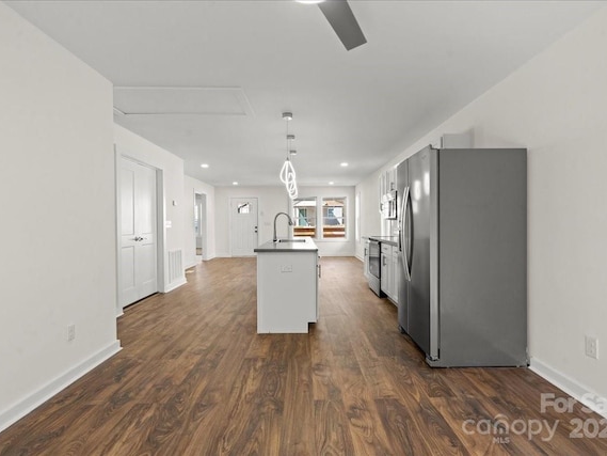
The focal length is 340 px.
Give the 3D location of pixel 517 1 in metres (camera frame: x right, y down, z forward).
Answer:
(1.29, -1.36, 2.03)

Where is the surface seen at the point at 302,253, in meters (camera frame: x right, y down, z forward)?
(-0.01, 0.28, 3.75)

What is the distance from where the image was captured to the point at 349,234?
1179 centimetres

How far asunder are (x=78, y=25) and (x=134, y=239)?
11.0 ft

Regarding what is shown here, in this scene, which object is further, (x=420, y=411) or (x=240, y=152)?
(x=240, y=152)

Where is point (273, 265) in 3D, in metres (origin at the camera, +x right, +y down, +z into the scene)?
(-0.32, 0.41, 3.74)

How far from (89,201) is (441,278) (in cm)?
301

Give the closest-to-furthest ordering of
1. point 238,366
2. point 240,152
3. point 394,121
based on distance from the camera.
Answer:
1. point 238,366
2. point 394,121
3. point 240,152

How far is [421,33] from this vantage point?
2384mm

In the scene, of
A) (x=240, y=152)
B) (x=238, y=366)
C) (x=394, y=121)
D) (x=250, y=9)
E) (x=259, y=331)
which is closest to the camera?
(x=250, y=9)

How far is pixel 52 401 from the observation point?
235 centimetres

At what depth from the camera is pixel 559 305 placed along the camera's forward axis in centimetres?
247

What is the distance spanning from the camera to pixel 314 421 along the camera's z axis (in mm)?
2058

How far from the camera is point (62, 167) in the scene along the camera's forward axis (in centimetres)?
259

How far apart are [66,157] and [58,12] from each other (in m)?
0.98

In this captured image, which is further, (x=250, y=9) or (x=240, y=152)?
(x=240, y=152)

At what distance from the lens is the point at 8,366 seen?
2.09 meters

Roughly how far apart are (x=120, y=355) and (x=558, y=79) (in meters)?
4.25

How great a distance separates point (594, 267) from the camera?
7.11ft

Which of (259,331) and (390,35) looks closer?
(390,35)

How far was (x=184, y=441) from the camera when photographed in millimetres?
1880

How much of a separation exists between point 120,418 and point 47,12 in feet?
8.42

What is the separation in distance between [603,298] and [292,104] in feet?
10.4
